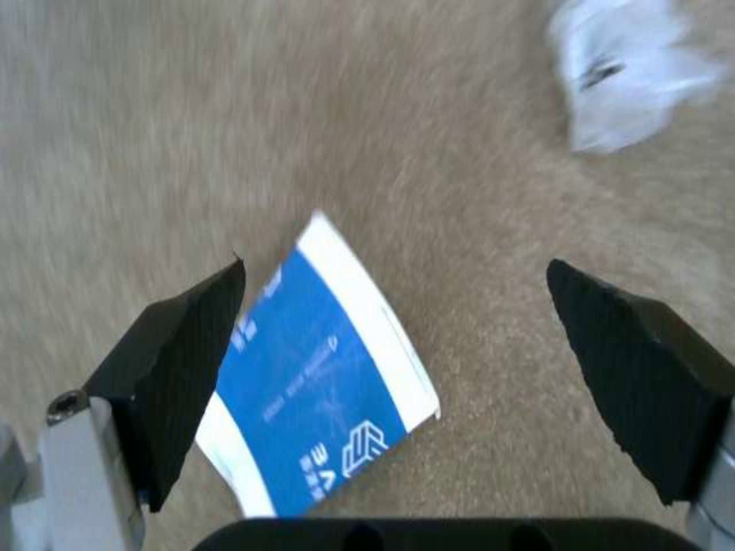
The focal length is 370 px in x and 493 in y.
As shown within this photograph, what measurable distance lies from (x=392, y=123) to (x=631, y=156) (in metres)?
0.192

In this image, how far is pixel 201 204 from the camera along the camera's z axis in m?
0.310

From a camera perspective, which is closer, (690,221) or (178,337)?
(178,337)

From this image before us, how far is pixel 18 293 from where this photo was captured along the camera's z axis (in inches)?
11.87

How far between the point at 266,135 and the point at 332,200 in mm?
77

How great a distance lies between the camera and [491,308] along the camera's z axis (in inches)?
10.66

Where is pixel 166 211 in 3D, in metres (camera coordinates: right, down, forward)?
(-0.169, -0.039, 0.311)

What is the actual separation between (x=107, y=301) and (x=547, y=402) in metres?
0.337

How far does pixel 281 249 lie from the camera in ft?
0.964

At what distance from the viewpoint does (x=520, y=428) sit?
25.0cm

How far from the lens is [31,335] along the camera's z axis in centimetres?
29.2

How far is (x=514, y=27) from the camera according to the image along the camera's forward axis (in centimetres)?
33.0

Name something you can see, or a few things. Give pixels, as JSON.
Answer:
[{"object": "cup", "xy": [321, 383]}]

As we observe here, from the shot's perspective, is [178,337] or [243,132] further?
[243,132]

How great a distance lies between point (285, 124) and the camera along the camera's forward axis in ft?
1.059

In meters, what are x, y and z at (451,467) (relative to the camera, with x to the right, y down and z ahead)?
(0.056, 0.097, 0.247)

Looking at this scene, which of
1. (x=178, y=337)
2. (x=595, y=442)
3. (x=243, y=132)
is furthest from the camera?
(x=243, y=132)

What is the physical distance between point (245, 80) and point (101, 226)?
155 mm
